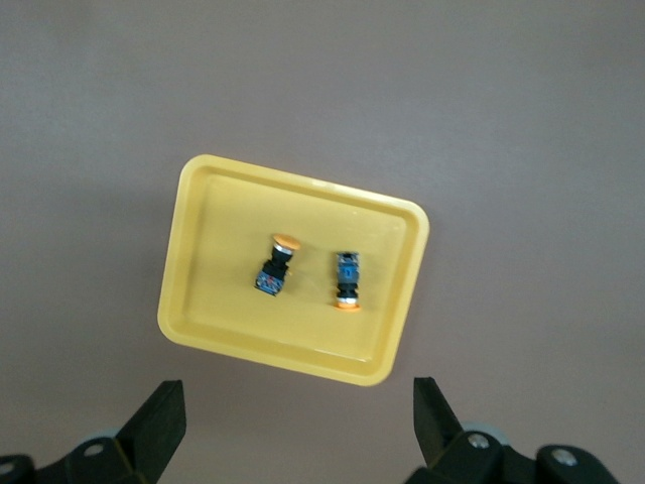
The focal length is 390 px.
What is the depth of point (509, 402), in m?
0.56
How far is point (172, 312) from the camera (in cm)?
54.3
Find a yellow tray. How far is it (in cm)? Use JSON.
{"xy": [234, 204], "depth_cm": 53.6}
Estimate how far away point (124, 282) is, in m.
0.56
